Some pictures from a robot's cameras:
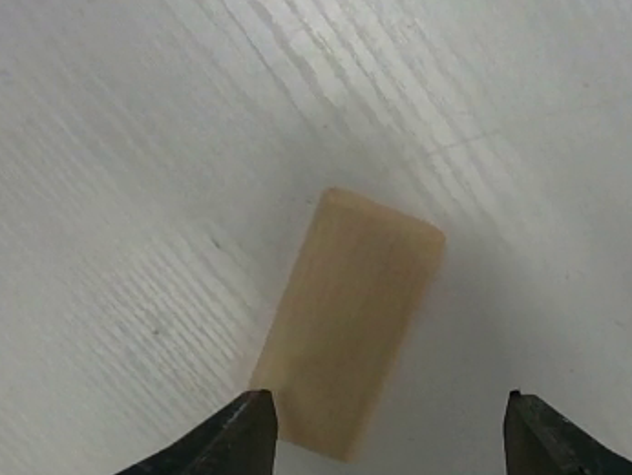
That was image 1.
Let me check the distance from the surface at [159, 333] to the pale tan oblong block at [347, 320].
approximately 4.6 cm
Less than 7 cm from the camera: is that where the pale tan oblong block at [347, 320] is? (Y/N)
N
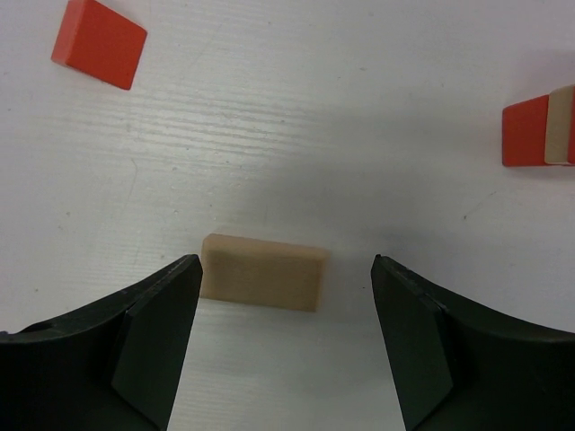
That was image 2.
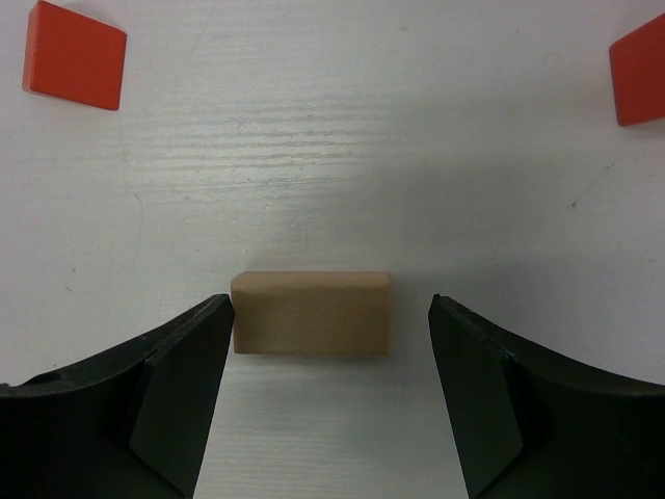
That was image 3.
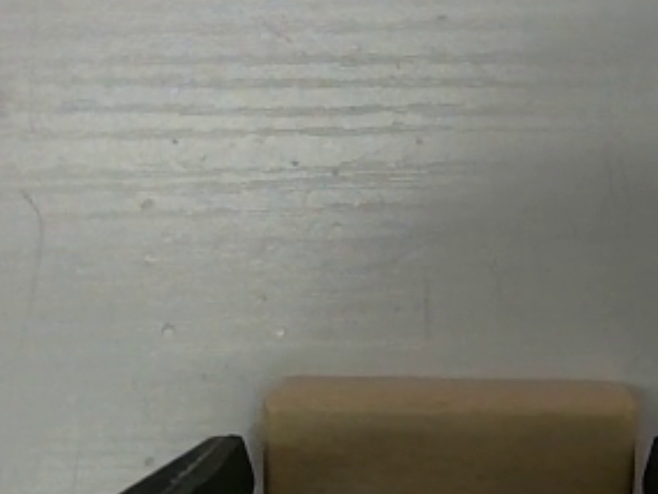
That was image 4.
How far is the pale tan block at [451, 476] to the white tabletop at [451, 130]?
approximately 5.6 cm
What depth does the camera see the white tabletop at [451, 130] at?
approximately 15.0 cm
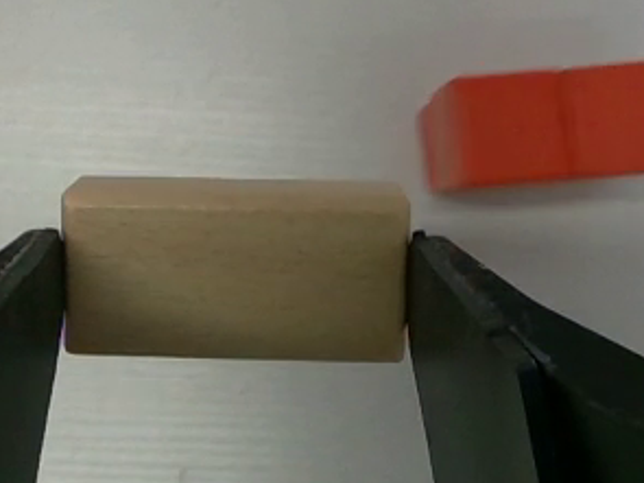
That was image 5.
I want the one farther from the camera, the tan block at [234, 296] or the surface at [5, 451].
the tan block at [234, 296]
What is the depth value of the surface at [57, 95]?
approximately 29.2 cm
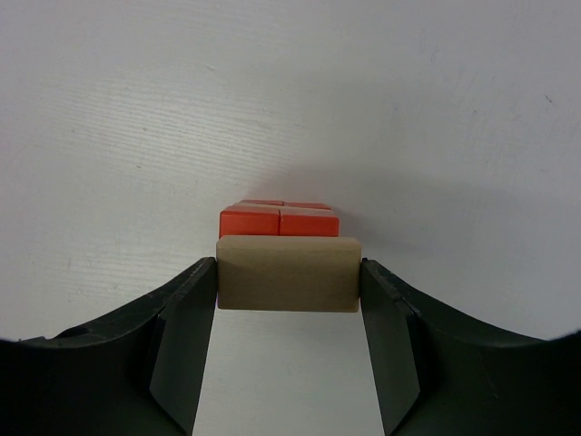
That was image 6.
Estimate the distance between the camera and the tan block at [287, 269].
approximately 14.2 cm
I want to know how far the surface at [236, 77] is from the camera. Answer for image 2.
approximately 16.8 cm
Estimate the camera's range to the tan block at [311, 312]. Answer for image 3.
approximately 14.6 cm
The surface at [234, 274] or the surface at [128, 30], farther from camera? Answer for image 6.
the surface at [128, 30]
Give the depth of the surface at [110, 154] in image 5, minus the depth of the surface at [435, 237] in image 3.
13.8 cm
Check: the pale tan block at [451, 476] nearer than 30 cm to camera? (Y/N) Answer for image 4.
Y
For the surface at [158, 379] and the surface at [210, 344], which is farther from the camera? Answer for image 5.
the surface at [158, 379]
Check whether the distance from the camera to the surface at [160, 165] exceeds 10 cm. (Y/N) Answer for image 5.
Y
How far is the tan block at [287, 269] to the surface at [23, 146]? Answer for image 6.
approximately 21.2 cm
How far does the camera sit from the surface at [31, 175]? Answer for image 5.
approximately 29.3 cm
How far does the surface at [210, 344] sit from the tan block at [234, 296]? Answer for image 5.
approximately 1.0 cm
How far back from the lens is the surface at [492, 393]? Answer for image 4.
approximately 14.4 cm
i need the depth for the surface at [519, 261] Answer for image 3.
approximately 15.5 cm
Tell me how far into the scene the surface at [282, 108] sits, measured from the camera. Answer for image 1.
approximately 17.0 cm
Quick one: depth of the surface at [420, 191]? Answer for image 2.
approximately 17.6 cm
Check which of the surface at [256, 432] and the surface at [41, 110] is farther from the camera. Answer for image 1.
the surface at [41, 110]
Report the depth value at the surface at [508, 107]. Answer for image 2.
approximately 16.9 cm
